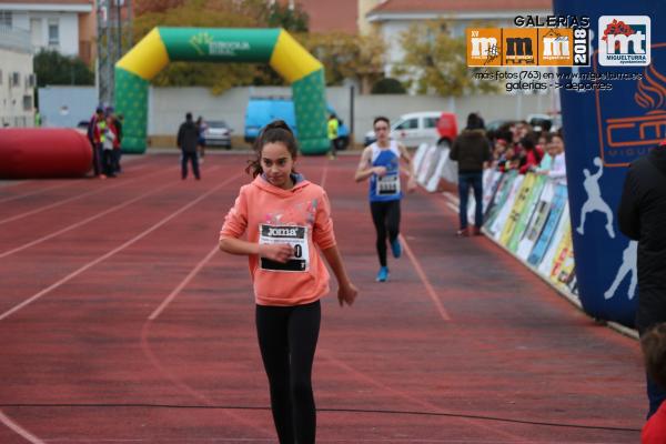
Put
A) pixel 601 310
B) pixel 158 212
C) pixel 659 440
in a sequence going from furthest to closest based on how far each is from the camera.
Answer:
pixel 158 212 > pixel 601 310 > pixel 659 440

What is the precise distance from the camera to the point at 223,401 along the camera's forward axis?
8930 millimetres

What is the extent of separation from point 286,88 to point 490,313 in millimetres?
59053

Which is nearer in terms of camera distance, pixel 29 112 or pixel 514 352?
pixel 514 352

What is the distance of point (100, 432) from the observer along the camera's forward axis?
794 centimetres

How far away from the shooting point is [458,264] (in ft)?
58.6

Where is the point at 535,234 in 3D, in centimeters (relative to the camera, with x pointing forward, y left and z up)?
(1742, -249, -16)

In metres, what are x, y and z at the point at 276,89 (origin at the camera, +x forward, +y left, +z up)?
(71.38, 2.82, 6.68)

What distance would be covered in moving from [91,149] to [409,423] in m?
29.7

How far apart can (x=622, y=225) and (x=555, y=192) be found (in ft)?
32.1

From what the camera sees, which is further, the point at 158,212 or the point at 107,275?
the point at 158,212

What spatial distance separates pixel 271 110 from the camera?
62.5 meters

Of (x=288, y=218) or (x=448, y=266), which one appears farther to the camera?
(x=448, y=266)

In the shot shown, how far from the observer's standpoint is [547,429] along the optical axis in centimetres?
819

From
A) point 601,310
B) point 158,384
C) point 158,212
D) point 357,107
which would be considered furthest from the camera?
point 357,107

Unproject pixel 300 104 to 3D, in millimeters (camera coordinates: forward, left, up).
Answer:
(50219, 1161, 4152)

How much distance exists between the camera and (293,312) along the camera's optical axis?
22.1 feet

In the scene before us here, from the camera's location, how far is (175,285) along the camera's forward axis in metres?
15.3

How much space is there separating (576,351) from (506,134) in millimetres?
16325

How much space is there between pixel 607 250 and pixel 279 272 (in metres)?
5.65

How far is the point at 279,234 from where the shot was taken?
22.0 ft

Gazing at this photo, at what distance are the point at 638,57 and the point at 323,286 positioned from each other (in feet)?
15.7

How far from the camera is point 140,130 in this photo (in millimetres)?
50688
